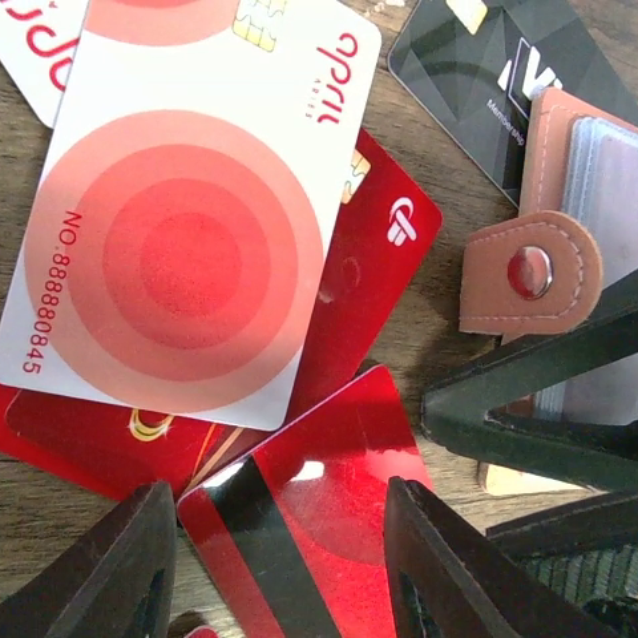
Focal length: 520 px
### If this image were spun half a turn, would the gripper appear right of the black card near (475, 59)?
yes

### In a Cartesian frame with y pointing up over the image, would subtracting the y of the white card near (185, 212) from the y of the black card near (475, 59) give a negative or positive number?
positive

### To place a cup beside the red credit card near (286, 525) on the side away from the black card near (475, 59), should it go left or right of the red credit card near (286, 525) in the image?
left

### If y grows downward from the top of the photo, does the red credit card near (286, 525) have a smaller y than the black card near (475, 59)?
no

### Suppose a caption reads 'the red credit card near (286, 525) appears on the right side of the white card near (185, 212)'. Is the caption correct?
yes

